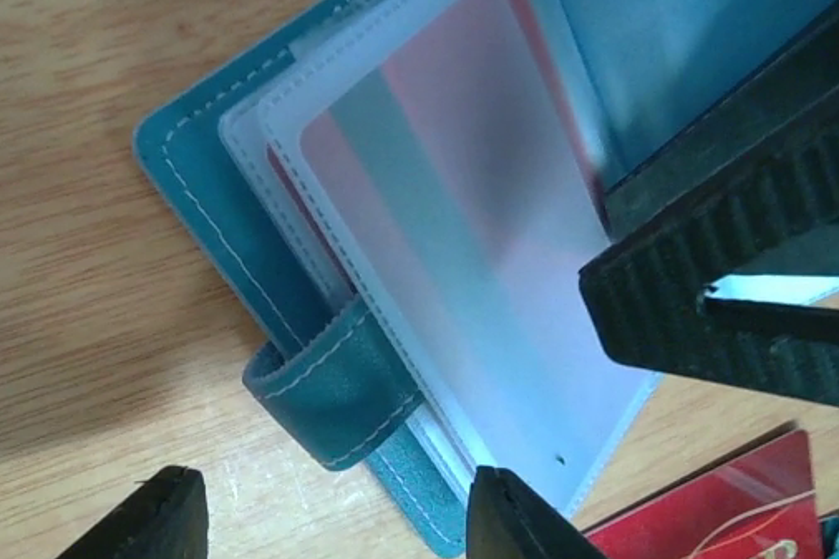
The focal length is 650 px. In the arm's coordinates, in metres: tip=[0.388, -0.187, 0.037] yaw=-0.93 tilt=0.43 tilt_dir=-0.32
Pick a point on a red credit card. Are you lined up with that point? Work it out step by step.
Red credit card: pixel (727, 544)
Spot straight below the gripper: (316, 472)
Gap right in the image ≈ 0.115 m
Gap up in the image ≈ -0.048 m
Image right, in the arm's axes = (cos(yaw), sin(yaw)) = (cos(-0.93), sin(-0.93)) = (0.598, -0.802)
Image up, in the arm's axes = (-sin(yaw), cos(yaw)) = (0.802, 0.598)
Move = gap right · image right + gap up · image up = 0.115 · (0.598, -0.802) + (-0.048) · (0.802, 0.598) = (0.030, -0.121) m
Goal = tip + move = (0.388, -0.187) + (0.030, -0.121) = (0.418, -0.308) m
Length of the move = √(0.030² + (-0.121)²) = 0.125 m
Lined up (within 0.02 m)? 0.125 ≥ 0.02, so no
